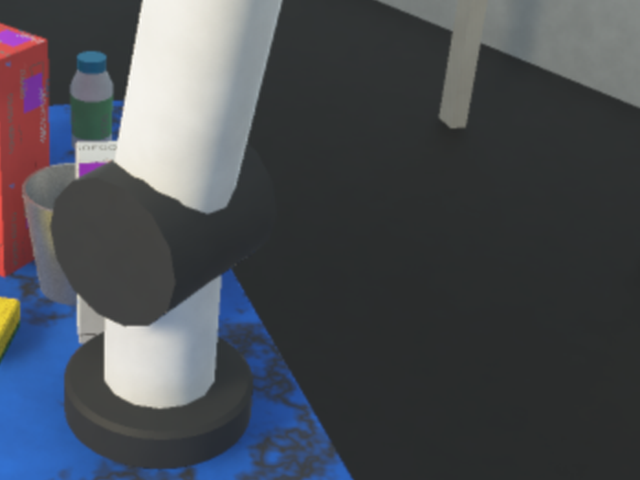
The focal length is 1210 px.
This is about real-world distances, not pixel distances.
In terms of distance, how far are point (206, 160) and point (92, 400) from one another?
0.709ft

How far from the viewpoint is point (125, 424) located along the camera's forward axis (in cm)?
84.6

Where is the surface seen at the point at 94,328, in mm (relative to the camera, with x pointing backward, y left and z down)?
(-973, 182, 72)

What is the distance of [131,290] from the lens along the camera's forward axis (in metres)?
0.792

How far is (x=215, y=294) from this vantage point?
84.9 centimetres

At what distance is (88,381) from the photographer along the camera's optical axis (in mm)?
882

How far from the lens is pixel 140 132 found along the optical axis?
0.755 m

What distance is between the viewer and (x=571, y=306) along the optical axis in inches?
109.07

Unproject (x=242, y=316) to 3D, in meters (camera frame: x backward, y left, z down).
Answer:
(-1.036, 0.066, 0.065)

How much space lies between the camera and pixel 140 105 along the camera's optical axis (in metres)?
0.748

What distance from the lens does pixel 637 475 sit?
230.2 cm

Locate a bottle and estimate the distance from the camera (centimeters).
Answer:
[90, 99], 123.3 centimeters
